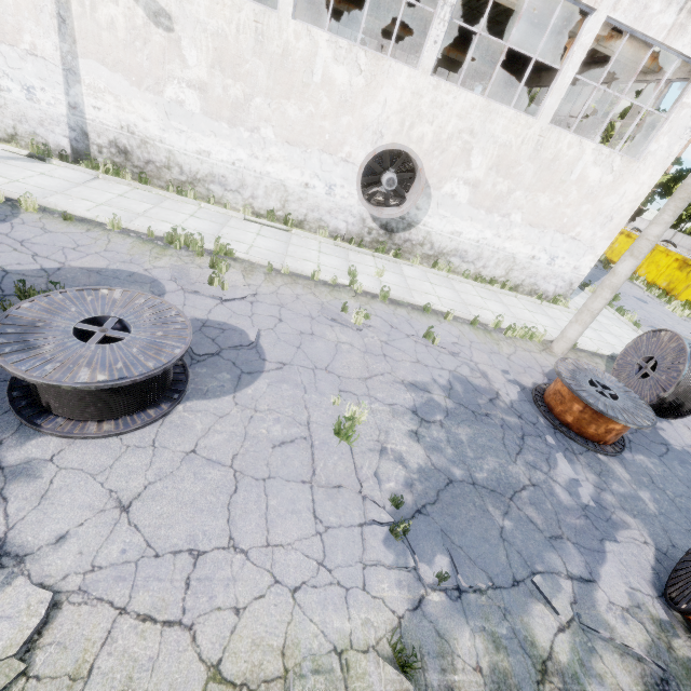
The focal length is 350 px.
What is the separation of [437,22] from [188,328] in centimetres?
1076

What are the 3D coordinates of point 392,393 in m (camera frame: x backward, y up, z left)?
(-6.56, -0.91, -0.89)

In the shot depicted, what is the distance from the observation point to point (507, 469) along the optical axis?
587cm

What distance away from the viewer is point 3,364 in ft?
11.8

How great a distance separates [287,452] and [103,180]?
35.9 feet

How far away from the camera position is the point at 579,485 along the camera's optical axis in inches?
239

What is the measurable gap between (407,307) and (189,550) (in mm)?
7861

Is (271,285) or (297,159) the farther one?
(297,159)

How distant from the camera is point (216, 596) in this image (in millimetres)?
3307

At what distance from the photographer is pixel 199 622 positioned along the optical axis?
10.2ft

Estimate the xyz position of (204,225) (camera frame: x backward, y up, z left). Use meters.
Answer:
(-10.21, 3.56, 4.16)

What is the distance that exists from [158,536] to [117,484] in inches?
31.1

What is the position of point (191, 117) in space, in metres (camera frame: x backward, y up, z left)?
(-10.45, 6.90, 4.65)

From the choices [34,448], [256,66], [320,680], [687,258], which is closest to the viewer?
[320,680]

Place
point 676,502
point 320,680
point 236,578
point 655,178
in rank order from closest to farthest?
1. point 320,680
2. point 236,578
3. point 676,502
4. point 655,178

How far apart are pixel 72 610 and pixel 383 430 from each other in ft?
13.6

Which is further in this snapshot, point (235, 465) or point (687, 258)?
point (687, 258)

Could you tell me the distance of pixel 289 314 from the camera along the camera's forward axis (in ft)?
25.2

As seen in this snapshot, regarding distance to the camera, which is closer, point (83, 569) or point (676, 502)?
point (83, 569)

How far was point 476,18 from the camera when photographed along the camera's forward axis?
19.8m

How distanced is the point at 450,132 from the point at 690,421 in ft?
35.5

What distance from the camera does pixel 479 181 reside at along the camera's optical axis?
11.8m

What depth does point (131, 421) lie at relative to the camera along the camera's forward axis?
175 inches
